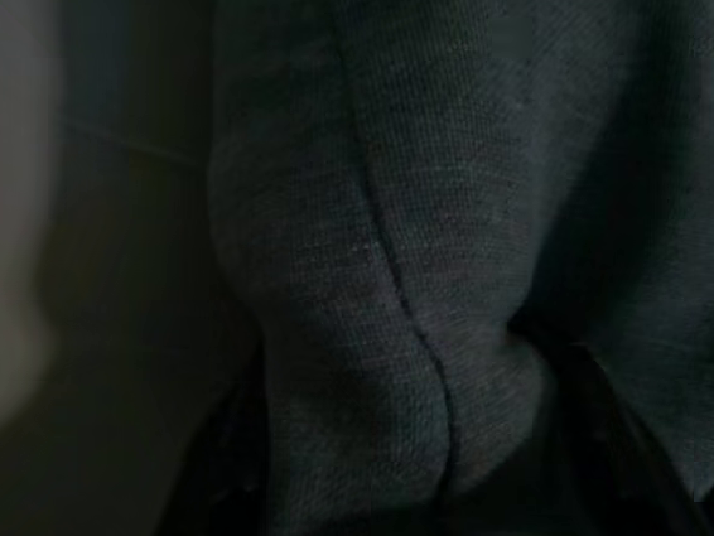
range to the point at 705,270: 10 cm
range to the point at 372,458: 7 cm
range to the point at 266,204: 7 cm
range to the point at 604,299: 10 cm
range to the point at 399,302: 6 cm
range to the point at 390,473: 7 cm
